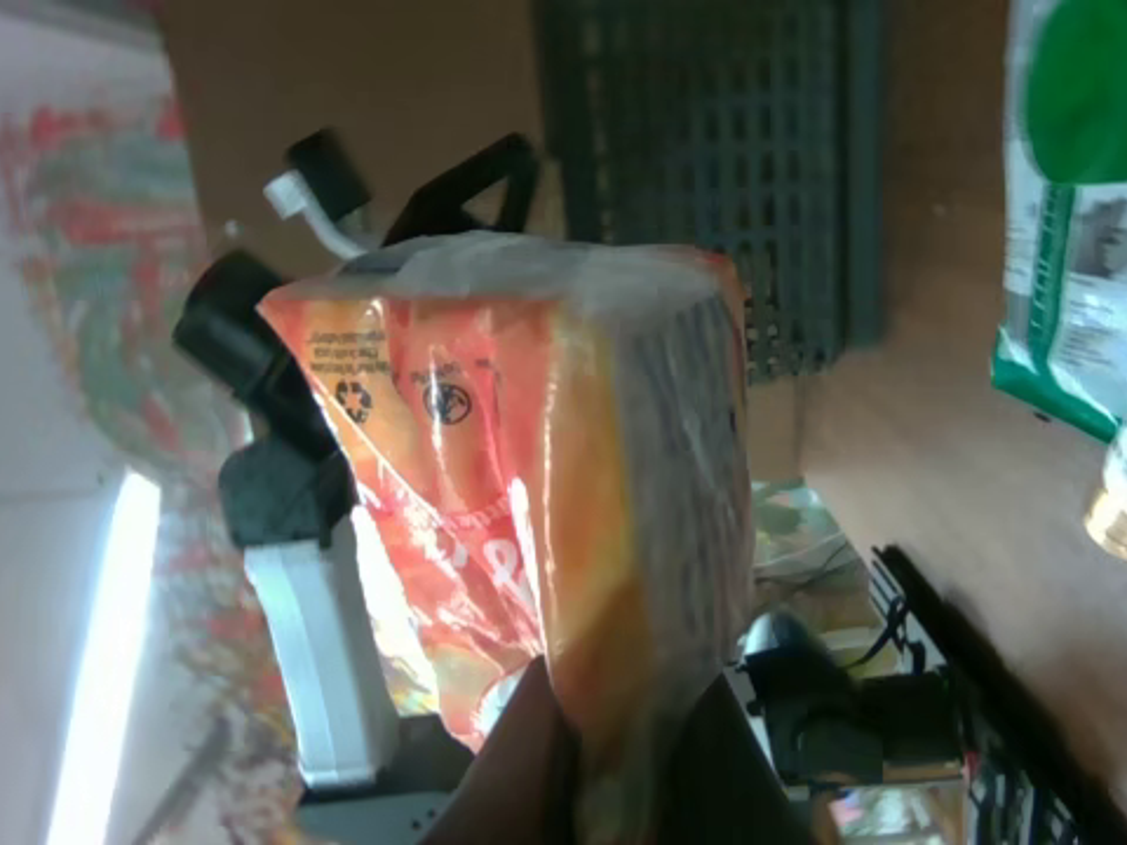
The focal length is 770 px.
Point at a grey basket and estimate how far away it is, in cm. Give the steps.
Location: (710, 95)
Edge pixels: (564, 191), (876, 191)
Apparent span = 876 − 564 = 312 px
True span ≈ 27.2 cm
Distance = focal length × true span / apparent span = 770 × 27.2 / 312 = 67.1 cm
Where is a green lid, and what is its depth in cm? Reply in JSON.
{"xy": [1123, 73], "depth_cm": 23.1}
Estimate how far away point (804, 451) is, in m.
1.032
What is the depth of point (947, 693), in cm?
53.1
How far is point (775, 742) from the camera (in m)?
0.513
